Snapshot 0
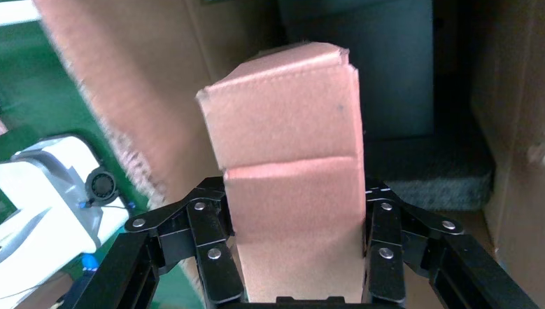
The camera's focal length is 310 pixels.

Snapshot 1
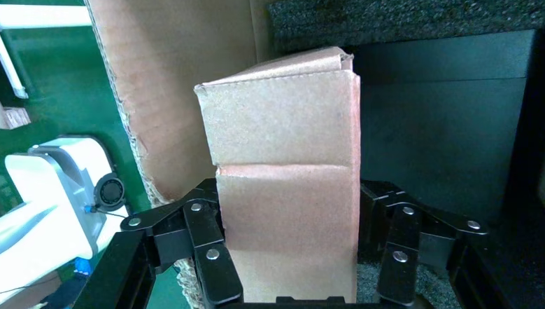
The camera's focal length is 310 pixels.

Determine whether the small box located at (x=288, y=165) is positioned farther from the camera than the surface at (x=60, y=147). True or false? False
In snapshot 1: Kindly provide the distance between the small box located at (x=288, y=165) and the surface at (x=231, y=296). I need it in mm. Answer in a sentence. distance from the small box located at (x=288, y=165) to the surface at (x=231, y=296) is roughly 56 millimetres
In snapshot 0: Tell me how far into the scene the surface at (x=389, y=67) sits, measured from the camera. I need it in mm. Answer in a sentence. The z-distance from the camera to the surface at (x=389, y=67) is 347 millimetres.
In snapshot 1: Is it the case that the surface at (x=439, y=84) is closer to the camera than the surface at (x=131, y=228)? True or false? False
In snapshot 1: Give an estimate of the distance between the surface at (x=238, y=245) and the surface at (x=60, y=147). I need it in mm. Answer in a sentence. Measured point to point, the surface at (x=238, y=245) and the surface at (x=60, y=147) are 1686 millimetres apart.
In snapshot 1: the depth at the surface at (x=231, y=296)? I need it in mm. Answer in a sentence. As far as I can tell, the surface at (x=231, y=296) is 81 millimetres from the camera.
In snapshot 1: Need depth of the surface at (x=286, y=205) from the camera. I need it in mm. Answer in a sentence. The distance from the camera to the surface at (x=286, y=205) is 125 millimetres.
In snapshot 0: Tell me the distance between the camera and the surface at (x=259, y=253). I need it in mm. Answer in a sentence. The estimated depth of the surface at (x=259, y=253) from the camera is 138 millimetres.
